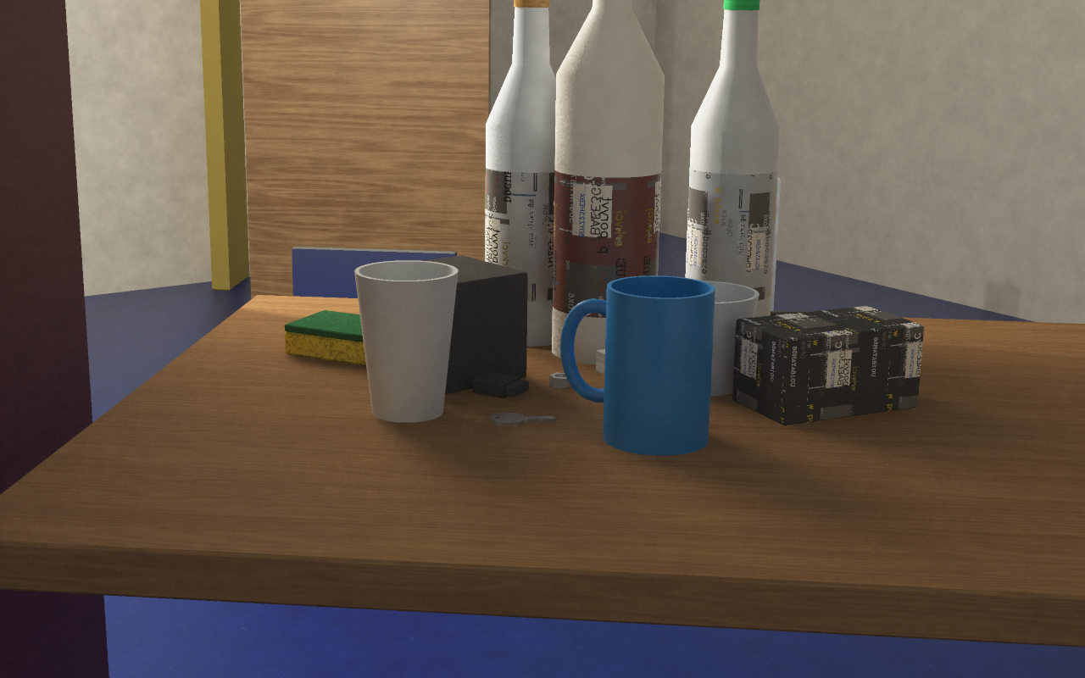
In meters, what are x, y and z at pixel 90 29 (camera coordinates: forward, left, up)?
(4.071, 1.255, 0.860)

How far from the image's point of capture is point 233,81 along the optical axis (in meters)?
4.276

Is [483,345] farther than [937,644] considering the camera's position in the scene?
No

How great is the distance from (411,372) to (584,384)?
122mm

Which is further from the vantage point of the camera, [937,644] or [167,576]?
[937,644]

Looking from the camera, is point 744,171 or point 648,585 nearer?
point 648,585

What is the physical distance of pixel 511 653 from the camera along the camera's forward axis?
81.83 inches

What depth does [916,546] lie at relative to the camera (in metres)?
0.839

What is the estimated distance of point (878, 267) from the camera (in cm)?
452.5

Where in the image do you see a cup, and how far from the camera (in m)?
(407, 336), 1.026 m

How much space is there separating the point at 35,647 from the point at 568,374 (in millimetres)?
663

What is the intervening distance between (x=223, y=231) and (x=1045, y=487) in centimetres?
358.6

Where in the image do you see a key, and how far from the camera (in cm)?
(516,419), 105.1 cm

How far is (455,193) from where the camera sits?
3.671 meters

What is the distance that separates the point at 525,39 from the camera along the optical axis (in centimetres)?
122.1

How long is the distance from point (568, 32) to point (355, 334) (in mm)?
3970

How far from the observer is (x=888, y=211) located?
4462mm

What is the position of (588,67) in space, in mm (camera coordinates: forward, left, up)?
(1156, -36, 214)

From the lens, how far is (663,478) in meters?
0.943
